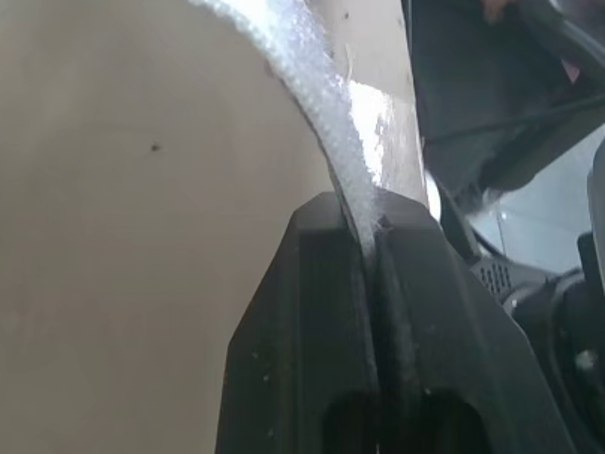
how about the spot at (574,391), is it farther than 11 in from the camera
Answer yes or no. No.
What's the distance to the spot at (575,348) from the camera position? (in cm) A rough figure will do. 21 cm.
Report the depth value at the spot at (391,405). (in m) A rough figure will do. 0.06 m.
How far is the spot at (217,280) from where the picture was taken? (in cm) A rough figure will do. 11 cm.
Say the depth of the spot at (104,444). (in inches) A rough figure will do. 4 in.
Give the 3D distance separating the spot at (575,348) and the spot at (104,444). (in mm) 169 mm.
